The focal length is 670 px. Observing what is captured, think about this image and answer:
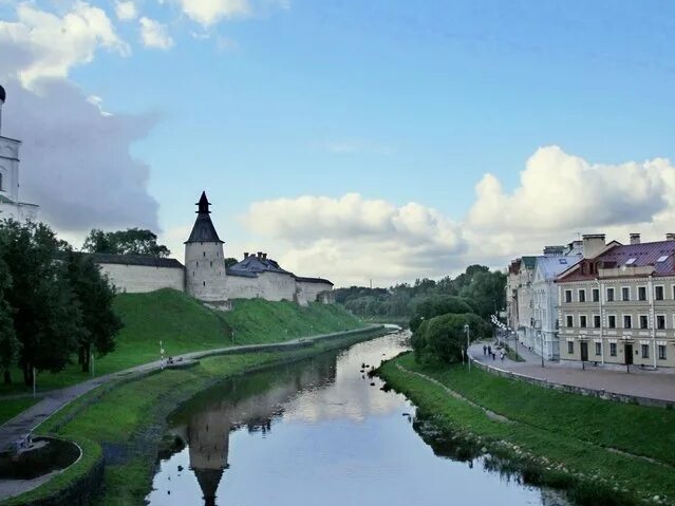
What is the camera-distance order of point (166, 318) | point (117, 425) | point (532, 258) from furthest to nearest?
point (166, 318)
point (532, 258)
point (117, 425)

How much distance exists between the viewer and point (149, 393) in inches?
1739

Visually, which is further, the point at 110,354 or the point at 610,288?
the point at 110,354

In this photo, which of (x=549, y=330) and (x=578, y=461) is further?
(x=549, y=330)

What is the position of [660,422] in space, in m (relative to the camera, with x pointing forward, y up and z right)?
(25.50, -6.50, 12.43)

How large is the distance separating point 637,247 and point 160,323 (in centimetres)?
5253

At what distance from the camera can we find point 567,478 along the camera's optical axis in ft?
81.3

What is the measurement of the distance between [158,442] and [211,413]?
28.3ft

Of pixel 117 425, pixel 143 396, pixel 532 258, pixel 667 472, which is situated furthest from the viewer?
pixel 532 258

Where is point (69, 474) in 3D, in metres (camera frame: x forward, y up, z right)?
(21.34, -7.12, -8.61)

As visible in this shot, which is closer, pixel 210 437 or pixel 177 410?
pixel 210 437

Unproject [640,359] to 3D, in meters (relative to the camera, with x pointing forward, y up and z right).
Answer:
(40.64, -6.54, 18.58)

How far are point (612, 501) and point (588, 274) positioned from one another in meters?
24.7

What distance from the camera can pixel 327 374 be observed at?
6335 centimetres

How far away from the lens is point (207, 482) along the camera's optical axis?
90.3 feet

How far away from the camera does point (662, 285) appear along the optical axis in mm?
39632

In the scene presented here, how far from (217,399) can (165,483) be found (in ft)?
68.3

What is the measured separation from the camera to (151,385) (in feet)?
153

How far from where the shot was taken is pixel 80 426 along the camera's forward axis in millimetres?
31103

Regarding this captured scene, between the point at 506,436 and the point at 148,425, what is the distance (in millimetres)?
19286

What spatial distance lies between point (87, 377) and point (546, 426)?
105 ft

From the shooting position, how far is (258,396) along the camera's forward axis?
49.5 metres

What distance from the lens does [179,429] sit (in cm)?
3774
